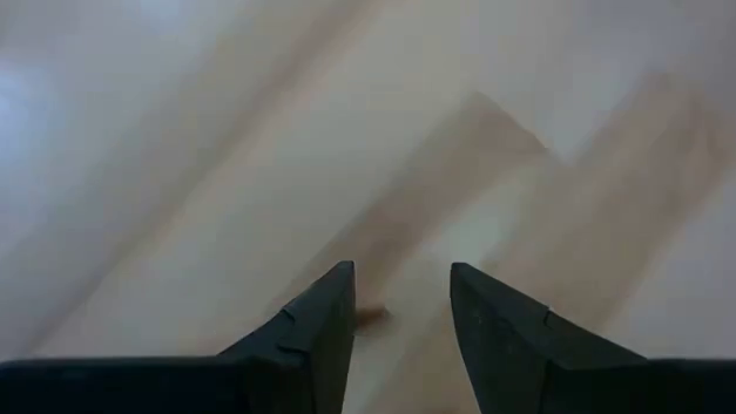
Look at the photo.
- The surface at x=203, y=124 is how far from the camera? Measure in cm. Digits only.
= 14.0
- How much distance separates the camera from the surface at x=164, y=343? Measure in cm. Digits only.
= 13.4
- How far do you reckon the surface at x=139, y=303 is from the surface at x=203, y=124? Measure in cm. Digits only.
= 6.8
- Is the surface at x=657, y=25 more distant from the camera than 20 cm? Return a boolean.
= False
